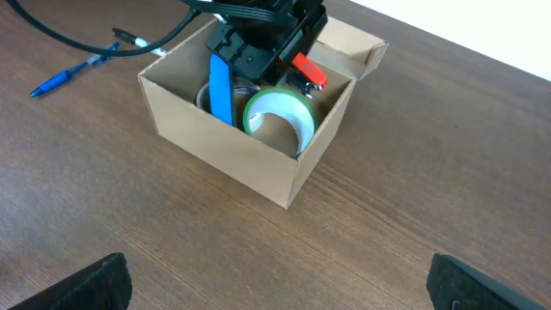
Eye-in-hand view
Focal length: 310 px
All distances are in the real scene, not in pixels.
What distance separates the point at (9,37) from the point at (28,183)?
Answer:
28.3 centimeters
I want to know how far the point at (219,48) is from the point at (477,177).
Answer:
36.7 centimeters
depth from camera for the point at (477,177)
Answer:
41.0 centimeters
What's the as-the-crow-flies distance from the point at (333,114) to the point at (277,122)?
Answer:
11.4 centimeters
